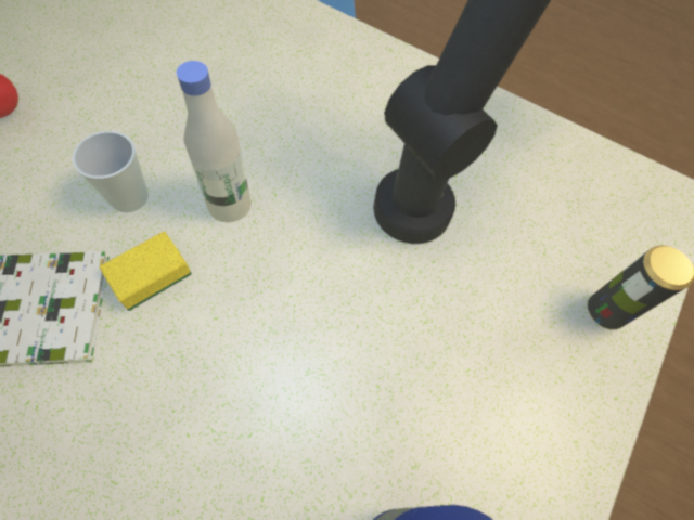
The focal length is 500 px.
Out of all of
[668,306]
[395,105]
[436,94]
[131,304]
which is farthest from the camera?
[668,306]

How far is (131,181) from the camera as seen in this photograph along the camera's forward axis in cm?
61.9

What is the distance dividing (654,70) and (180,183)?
91.84 inches

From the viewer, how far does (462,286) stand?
2.122 ft

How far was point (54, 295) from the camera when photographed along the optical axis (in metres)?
0.596

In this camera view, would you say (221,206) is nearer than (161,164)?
Yes

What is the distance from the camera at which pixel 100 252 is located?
0.625 metres

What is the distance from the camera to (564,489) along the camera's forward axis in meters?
0.541

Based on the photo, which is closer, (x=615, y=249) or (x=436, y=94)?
(x=436, y=94)

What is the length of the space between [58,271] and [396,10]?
7.059 ft

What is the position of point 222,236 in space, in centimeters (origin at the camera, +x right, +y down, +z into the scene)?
(-16.6, -3.1, 66.2)

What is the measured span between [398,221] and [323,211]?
0.359 ft

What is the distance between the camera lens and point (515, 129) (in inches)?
30.59

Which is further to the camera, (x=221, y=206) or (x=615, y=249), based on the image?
(x=615, y=249)

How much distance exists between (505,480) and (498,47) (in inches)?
17.47

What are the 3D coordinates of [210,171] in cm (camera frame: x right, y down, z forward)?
(-15.7, -10.2, 57.2)

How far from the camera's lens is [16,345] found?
22.29 inches

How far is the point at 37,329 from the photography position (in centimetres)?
57.5

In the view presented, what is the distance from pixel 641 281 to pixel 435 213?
0.816ft

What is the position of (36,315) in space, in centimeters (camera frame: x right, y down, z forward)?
(-36.6, 6.6, 58.3)

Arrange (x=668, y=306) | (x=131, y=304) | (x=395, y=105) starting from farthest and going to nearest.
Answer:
(x=668, y=306), (x=131, y=304), (x=395, y=105)

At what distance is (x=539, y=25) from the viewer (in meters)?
2.316

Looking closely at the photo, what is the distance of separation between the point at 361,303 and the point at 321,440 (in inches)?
6.73
